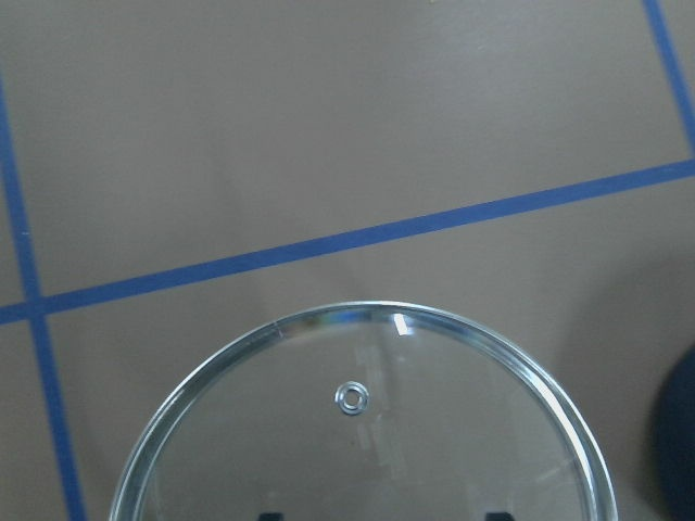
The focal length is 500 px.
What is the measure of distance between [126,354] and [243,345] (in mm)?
117

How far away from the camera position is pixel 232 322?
29.3cm

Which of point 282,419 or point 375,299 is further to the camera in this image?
point 375,299

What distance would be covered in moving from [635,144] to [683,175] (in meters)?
0.03

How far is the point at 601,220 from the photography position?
0.30 m

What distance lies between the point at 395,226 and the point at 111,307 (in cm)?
17.2

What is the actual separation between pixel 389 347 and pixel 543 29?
222mm

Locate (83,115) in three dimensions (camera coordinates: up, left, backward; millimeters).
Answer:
(88, 157, -300)

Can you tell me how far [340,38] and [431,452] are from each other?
0.779 feet

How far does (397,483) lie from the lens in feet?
0.72

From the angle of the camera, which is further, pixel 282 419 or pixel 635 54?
pixel 635 54

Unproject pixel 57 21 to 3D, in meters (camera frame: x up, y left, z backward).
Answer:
(0.146, 0.176, -0.303)

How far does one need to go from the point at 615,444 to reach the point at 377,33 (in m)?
0.28

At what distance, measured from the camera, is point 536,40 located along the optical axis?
30.6 cm

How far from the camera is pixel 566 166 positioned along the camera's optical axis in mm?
301

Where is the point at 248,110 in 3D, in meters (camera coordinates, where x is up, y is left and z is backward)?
(0.091, 0.059, -0.301)

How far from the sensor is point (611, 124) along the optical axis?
30.3cm

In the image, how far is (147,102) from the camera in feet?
0.99

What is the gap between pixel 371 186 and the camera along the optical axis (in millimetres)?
299

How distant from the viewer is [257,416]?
216 mm
